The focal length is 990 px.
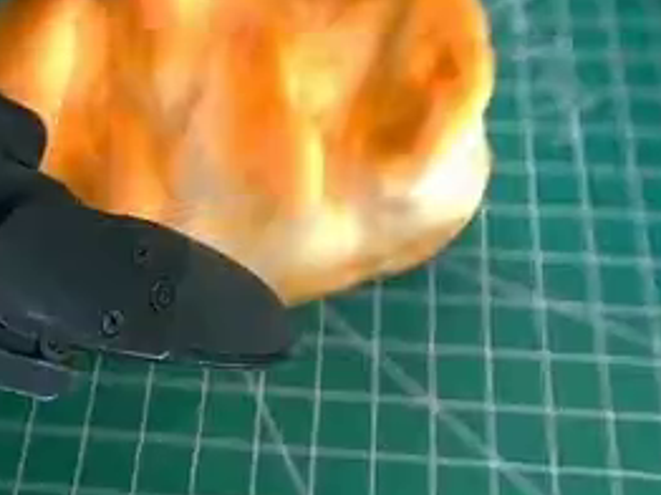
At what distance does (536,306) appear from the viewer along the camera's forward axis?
180 millimetres

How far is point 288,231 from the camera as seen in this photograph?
0.14 metres

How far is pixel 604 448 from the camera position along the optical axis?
16.9cm

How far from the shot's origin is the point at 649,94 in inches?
8.01

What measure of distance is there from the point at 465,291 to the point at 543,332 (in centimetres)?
1.5

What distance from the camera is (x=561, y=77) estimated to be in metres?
0.20

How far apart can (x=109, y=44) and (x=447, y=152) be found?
5.1 centimetres

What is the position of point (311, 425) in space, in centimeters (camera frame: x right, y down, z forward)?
(-0.3, 2.9, 16.9)

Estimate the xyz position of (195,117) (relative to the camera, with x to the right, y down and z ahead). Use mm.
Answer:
(-19, -18, 138)

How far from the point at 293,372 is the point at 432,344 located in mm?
24

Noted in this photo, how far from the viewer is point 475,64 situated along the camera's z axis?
14.6 centimetres

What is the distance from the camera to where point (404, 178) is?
0.14m

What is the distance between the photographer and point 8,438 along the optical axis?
16.5cm

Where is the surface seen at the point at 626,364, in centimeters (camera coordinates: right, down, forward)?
(5.0, 1.9, 17.6)

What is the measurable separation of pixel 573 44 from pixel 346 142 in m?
0.09

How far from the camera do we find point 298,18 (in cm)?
14.7

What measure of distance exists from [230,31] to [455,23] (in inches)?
1.32
